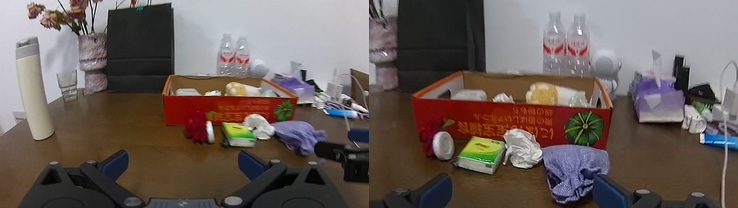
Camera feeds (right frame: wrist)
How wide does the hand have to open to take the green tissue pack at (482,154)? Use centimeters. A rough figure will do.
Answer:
My estimate is 6 centimeters.
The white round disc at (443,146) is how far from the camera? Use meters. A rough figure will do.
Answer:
0.34 meters or so.
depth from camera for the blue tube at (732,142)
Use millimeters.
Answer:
The camera is 357 millimeters from the blue tube at (732,142).
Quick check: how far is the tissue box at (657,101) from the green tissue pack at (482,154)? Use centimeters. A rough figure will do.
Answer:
Around 36 centimeters.
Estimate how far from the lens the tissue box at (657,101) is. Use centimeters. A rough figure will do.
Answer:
That's 46 centimeters.
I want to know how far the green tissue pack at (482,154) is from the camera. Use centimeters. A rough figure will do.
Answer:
Looks like 32 centimeters.
